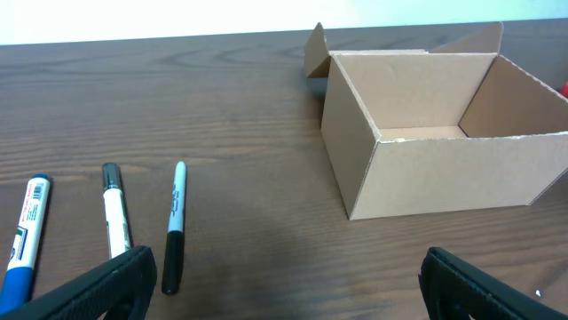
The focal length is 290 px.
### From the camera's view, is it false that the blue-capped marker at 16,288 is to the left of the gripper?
no

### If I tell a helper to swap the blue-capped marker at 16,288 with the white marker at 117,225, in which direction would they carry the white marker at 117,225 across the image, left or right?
left

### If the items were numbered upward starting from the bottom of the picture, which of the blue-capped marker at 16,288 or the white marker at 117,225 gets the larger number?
the white marker

